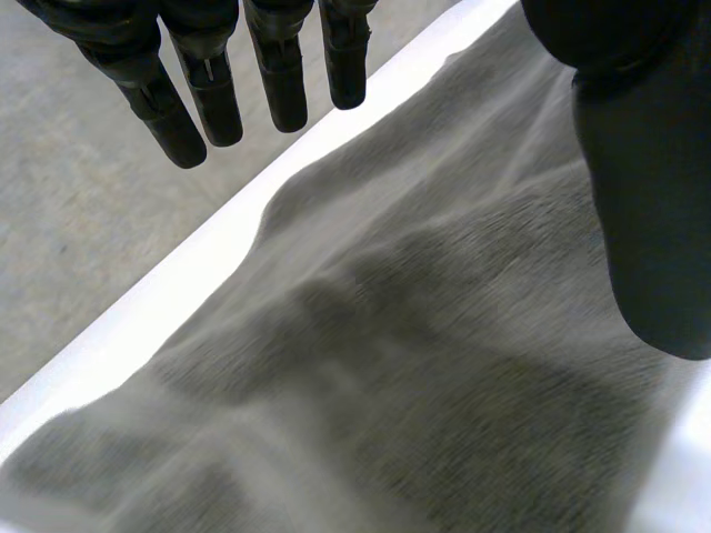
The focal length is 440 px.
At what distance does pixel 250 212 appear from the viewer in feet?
1.913

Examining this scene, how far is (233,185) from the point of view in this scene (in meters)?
0.724

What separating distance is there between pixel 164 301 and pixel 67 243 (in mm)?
224

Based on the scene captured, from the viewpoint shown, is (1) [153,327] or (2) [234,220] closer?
(1) [153,327]

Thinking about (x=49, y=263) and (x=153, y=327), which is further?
(x=49, y=263)

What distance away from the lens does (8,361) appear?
1.940 feet

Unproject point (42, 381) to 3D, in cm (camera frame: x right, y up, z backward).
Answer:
(-40.3, -14.3, -55.4)

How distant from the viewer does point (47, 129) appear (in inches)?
22.63

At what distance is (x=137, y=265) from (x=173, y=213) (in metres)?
0.097

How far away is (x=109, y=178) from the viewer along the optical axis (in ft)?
2.046

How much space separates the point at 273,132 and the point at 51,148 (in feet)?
1.064

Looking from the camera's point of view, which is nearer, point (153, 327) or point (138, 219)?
point (153, 327)

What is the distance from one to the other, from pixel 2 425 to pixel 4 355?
11.9 centimetres

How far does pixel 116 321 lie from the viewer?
56.2 centimetres

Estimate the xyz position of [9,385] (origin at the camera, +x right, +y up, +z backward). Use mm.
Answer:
(-478, -160, -596)

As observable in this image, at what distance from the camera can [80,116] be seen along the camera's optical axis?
0.592 metres

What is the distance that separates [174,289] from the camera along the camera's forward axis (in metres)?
0.518
